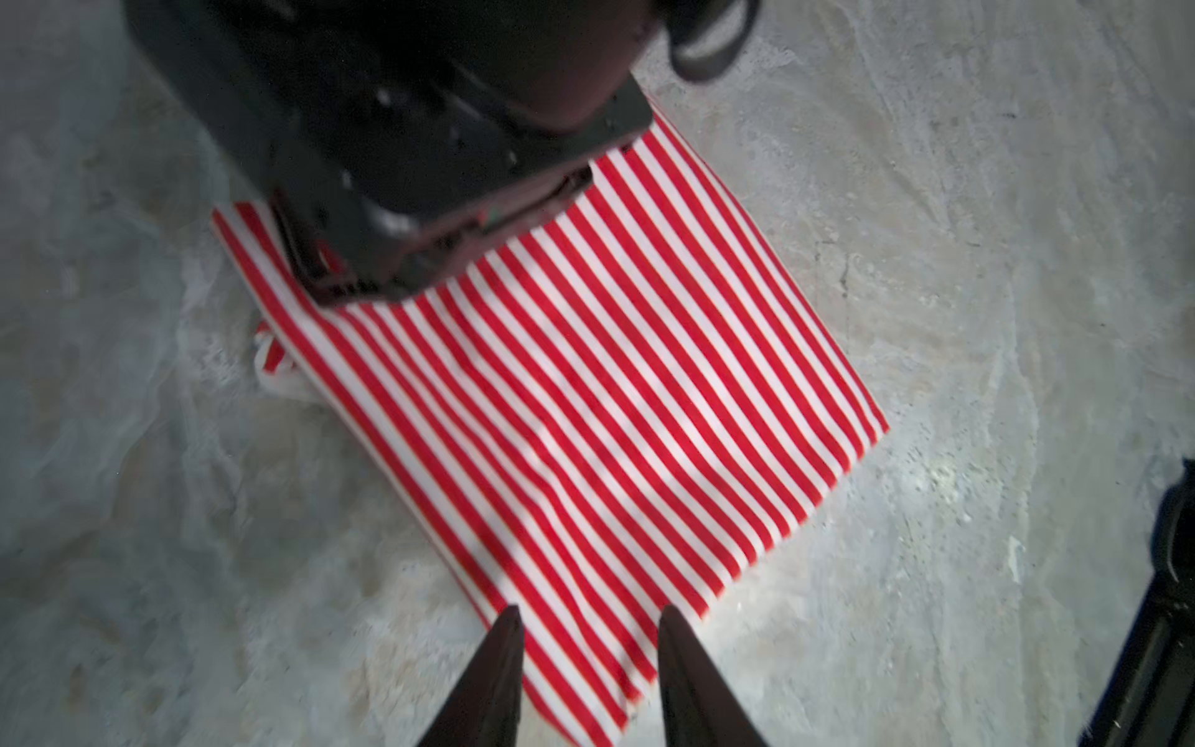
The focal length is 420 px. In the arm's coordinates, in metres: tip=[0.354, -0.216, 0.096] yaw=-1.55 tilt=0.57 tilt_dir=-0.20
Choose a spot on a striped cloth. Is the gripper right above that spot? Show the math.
Striped cloth: at (612, 408)
Spot straight below the gripper: (559, 529)
Error right in the image: about 0.022 m
Error up in the image: about 0.048 m
Image right, in the arm's axes = (cos(yaw), sin(yaw)) = (cos(-1.55), sin(-1.55)) = (0.021, -1.000)
Image up, in the arm's axes = (-sin(yaw), cos(yaw)) = (1.000, 0.021)
Move = error right * image right + error up * image up = 0.022 * (0.021, -1.000) + 0.048 * (1.000, 0.021) = (0.048, -0.021) m
Target = tip + move = (0.354, -0.216) + (0.048, -0.021) = (0.402, -0.237) m
Distance to move = sqrt(0.048^2 + (-0.021)^2) = 0.052 m
Lined up (within 0.02 m)? 0.052 >= 0.02, so no
